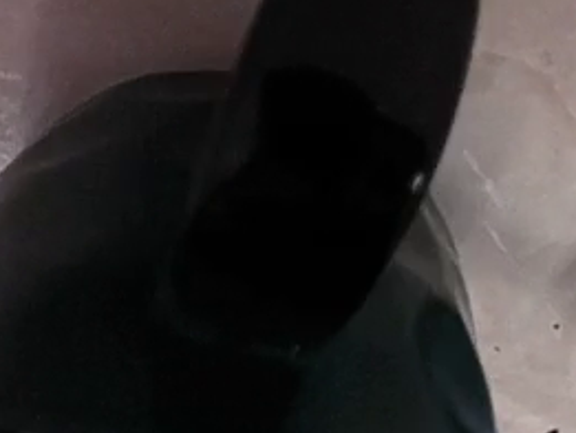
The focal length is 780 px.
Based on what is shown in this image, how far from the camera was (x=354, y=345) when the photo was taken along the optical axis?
73 mm

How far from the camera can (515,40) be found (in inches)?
5.42

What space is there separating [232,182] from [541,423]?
0.150 metres

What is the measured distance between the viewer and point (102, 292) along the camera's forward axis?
71mm

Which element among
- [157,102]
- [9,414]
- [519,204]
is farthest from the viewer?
[519,204]

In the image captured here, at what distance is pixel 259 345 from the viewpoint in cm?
6.8

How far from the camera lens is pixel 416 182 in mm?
64

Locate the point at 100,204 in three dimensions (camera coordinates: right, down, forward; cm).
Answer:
(-2.1, -0.1, 8.6)

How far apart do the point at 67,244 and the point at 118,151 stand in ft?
0.080

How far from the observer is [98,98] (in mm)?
130

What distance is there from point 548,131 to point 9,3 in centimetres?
10.4

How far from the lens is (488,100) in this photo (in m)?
0.143

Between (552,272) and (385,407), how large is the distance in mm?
106

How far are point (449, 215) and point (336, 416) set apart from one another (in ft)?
0.311

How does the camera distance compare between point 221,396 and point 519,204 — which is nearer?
point 221,396

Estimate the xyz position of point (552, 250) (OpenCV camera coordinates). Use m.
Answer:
(0.057, 0.008, 0.161)

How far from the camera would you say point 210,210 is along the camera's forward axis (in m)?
0.067

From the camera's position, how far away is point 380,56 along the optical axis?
6.4cm

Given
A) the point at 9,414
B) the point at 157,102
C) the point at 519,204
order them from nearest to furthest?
the point at 9,414
the point at 157,102
the point at 519,204

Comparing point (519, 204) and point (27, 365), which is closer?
point (27, 365)

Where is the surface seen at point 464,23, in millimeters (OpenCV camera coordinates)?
(16, -17, 67)

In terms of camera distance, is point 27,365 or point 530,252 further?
point 530,252
